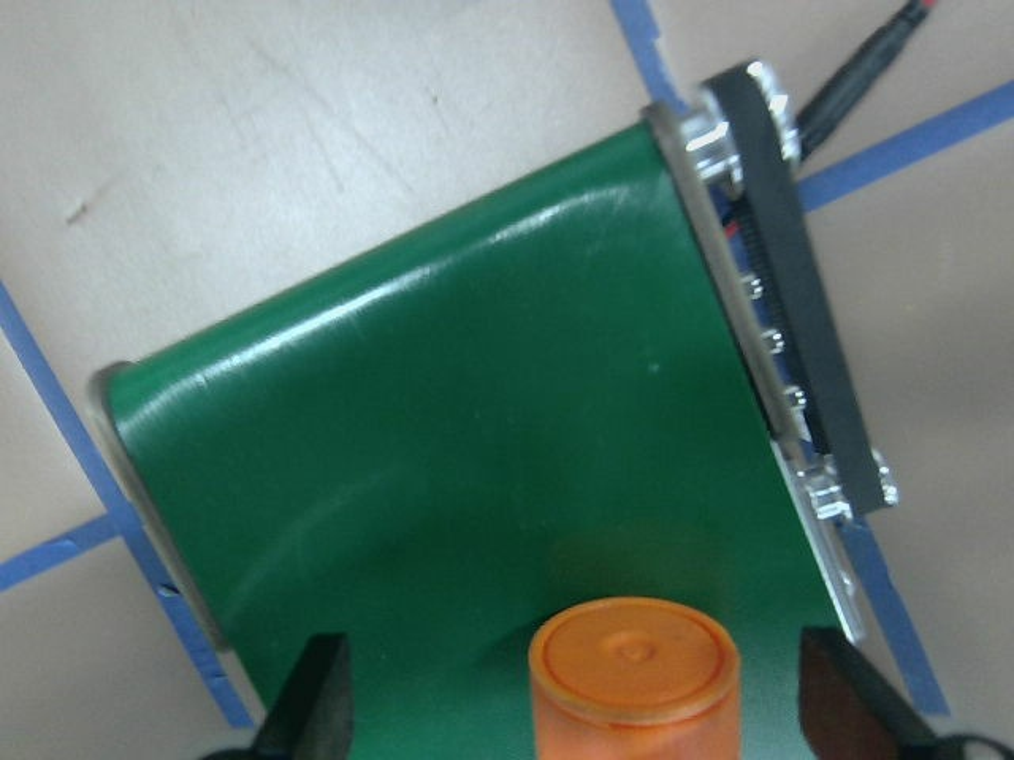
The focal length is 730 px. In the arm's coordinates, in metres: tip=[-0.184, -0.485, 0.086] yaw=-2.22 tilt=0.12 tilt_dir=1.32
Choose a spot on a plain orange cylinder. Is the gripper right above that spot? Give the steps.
Plain orange cylinder: at (636, 673)
Spot straight below the gripper: (570, 626)
Gap right in the picture ≈ 0.014 m
Gap up in the picture ≈ -0.004 m
Picture right, in the arm's axes = (cos(yaw), sin(yaw)) = (cos(-2.22), sin(-2.22)) = (-0.605, -0.797)
Picture up, in the arm's axes = (-sin(yaw), cos(yaw)) = (0.797, -0.605)
Move = gap right * picture right + gap up * picture up = 0.014 * (-0.605, -0.797) + (-0.004) * (0.797, -0.605) = (-0.012, -0.009) m
Target = tip + move = (-0.184, -0.485) + (-0.012, -0.009) = (-0.196, -0.494) m
Distance to move = sqrt((-0.012)^2 + (-0.009)^2) = 0.015 m
Lined up (within 0.02 m)? 0.015 < 0.02, so yes
